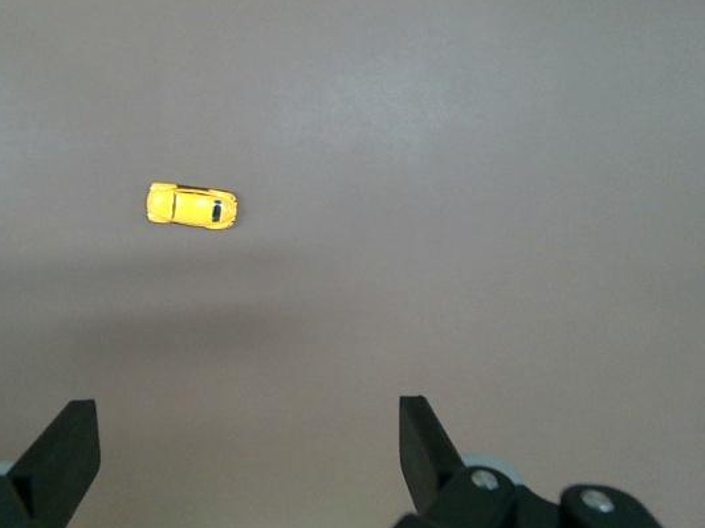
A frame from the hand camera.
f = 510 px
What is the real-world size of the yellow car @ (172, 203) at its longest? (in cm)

10.2

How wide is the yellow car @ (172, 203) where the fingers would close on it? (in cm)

4.4

